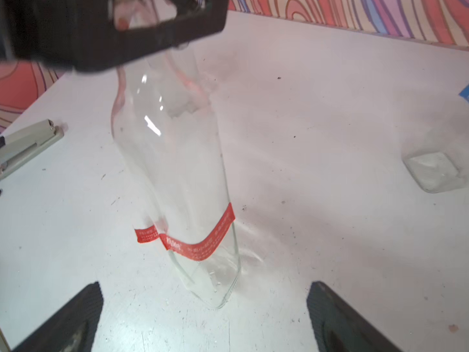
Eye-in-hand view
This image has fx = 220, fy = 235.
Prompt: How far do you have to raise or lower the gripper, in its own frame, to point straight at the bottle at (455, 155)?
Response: 21 mm down

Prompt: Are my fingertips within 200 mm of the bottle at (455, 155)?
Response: no

